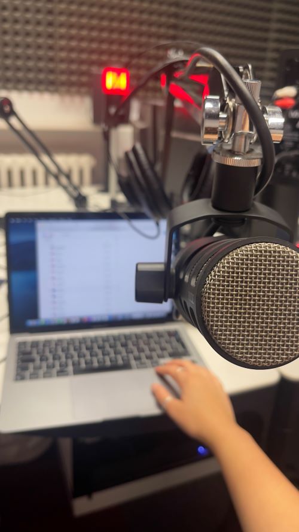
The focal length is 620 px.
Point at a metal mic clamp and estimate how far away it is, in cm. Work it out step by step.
Position in the image: (236, 146)
Edges: (231, 211), (243, 79)
Span in the image = sqrt((243 - 231)**2 + (211 - 79)**2) = 133 px
Physical span ~ 11.3 cm
Depth = focal length * physical span / span in the image = 620 * 11.3 / 133 = 52.7 cm
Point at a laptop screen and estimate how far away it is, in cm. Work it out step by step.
Position in the image: (79, 270)
Edges: (8, 274), (162, 260)
Span in the image = sqrt((162 - 8)**2 + (274 - 260)**2) = 155 px
Physical span ~ 26.8 cm
Depth = focal length * physical span / span in the image = 620 * 26.8 / 155 = 107.2 cm
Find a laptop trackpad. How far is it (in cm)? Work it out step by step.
Position in the image: (113, 395)
Edges: (72, 399), (150, 392)
Span in the image = sqrt((150 - 72)**2 + (399 - 392)**2) = 78 px
Physical span ~ 12.1 cm
Depth = focal length * physical span / span in the image = 620 * 12.1 / 78 = 96.2 cm
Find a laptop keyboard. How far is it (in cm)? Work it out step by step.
Position in the image: (97, 353)
Edges: (17, 362), (184, 344)
Span in the image = sqrt((184 - 17)**2 + (362 - 344)**2) = 168 px
Physical span ~ 28.0 cm
Depth = focal length * physical span / span in the image = 620 * 28.0 / 168 = 103.3 cm
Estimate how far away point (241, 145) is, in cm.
52.9
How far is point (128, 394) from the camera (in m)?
0.956
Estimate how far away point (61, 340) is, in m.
1.061
